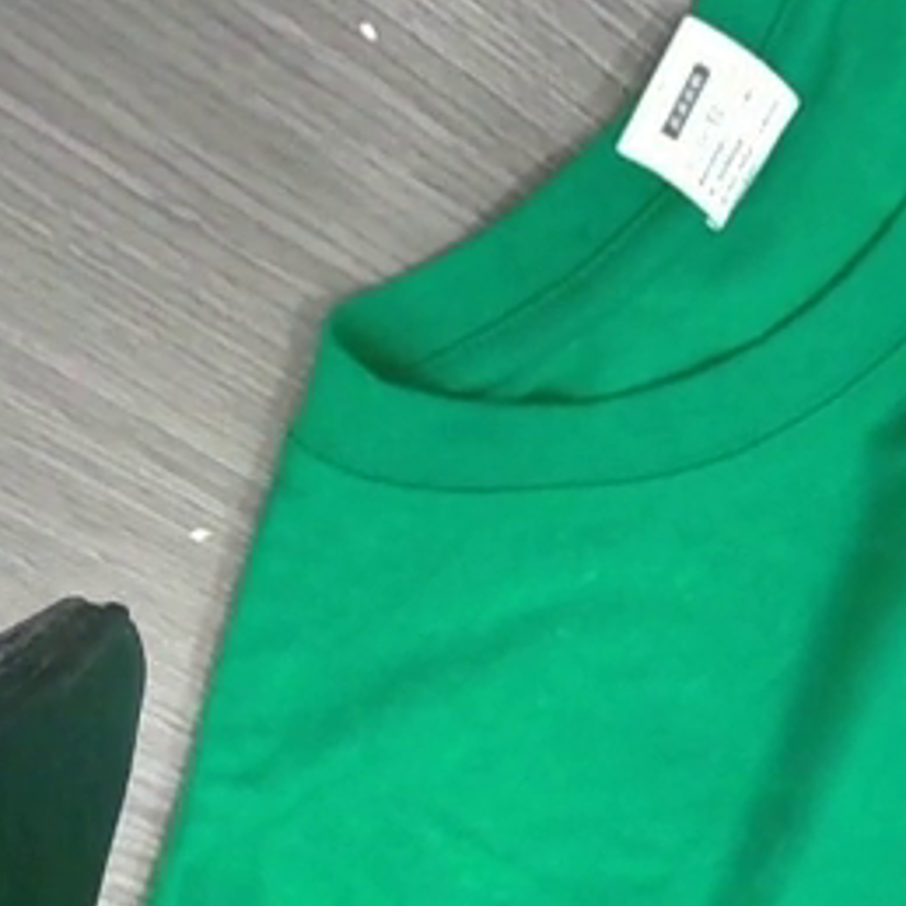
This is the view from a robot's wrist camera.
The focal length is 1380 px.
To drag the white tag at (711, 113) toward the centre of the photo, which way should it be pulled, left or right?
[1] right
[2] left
2
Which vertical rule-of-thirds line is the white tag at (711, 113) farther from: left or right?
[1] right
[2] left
2
